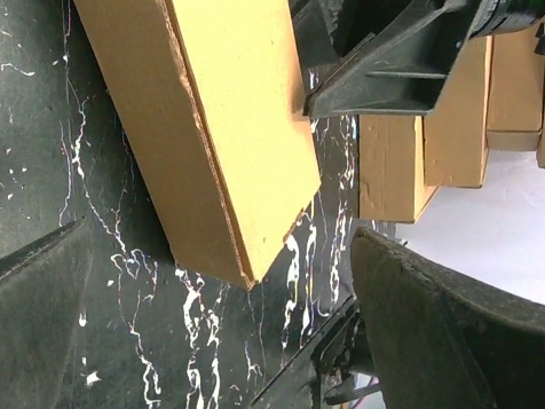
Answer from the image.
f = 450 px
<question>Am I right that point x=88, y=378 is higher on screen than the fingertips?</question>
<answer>no</answer>
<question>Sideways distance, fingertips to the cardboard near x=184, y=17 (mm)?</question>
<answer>13 to the left</answer>
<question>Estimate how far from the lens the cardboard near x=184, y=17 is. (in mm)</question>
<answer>160</answer>
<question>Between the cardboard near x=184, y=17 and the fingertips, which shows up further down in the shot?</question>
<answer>the fingertips</answer>
